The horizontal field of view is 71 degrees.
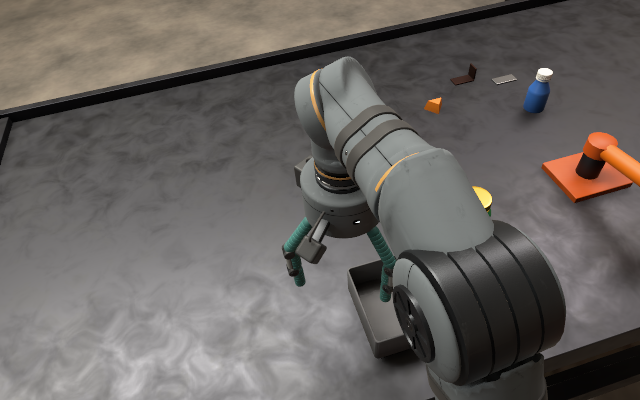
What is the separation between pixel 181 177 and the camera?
1028 mm

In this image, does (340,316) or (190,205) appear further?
(190,205)

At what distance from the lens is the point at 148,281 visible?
0.843m

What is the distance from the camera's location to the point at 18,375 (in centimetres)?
73.8

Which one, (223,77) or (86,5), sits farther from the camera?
(86,5)

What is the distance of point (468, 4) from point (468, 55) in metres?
2.350

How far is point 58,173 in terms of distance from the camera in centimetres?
106.9

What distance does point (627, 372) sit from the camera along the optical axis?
1.082 m

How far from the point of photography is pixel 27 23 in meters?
3.632

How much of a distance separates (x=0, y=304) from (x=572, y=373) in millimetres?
1347

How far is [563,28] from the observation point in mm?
1342

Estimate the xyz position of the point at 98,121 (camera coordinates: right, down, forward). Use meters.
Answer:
(-0.589, -0.209, 1.199)

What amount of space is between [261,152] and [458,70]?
596 millimetres

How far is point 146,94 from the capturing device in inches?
49.97

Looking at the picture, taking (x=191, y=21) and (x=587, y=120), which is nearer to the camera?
(x=587, y=120)

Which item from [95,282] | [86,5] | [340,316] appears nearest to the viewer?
[340,316]

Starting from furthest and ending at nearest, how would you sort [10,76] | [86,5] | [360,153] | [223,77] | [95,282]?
1. [86,5]
2. [10,76]
3. [223,77]
4. [95,282]
5. [360,153]

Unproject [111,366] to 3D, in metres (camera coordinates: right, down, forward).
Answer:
(-0.341, 0.272, 0.737)

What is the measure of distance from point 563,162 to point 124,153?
1003 millimetres

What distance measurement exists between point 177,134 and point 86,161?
22.3cm

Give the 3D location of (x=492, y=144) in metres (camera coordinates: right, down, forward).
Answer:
(0.393, -0.126, 1.026)

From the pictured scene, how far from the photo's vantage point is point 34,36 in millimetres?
3466

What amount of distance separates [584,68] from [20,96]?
315.0 cm
